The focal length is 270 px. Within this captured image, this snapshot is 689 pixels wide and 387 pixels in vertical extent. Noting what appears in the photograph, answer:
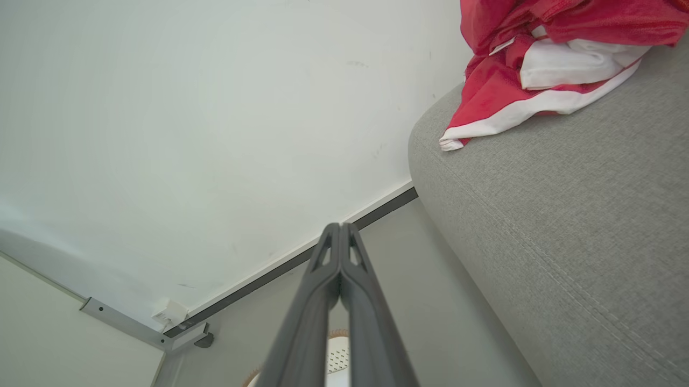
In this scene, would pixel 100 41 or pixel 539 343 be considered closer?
pixel 539 343

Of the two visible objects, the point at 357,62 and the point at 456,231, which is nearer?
the point at 456,231

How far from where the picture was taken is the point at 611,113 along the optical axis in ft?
0.67

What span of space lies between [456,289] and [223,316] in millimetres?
858

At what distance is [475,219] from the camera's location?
10.97 inches

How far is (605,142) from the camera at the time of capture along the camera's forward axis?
0.642ft

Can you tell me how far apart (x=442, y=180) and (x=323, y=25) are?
18.21 inches

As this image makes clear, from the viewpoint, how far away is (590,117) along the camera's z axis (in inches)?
8.44

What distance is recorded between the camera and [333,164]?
2.465 ft

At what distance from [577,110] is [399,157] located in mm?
541

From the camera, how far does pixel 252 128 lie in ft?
2.21

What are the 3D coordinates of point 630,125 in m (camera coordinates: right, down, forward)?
(0.223, -0.068, 0.188)

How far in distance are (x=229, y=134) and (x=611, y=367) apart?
762mm

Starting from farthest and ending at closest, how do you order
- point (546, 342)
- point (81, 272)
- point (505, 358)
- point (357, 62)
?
point (81, 272)
point (357, 62)
point (505, 358)
point (546, 342)

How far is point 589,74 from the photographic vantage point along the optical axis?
21.8 centimetres

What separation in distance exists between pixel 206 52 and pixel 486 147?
61.3 centimetres

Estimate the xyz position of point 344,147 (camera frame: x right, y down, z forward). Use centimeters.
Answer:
(0.4, -18.3, 72.5)

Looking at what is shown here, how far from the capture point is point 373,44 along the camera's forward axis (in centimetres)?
59.6

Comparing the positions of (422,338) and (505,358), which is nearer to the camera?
(505,358)

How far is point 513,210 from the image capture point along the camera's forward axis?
0.23 meters

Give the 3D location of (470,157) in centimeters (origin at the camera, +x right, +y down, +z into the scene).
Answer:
(14.9, -6.6, 30.5)

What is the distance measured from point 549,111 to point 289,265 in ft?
2.80

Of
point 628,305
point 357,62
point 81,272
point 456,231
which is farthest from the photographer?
point 81,272
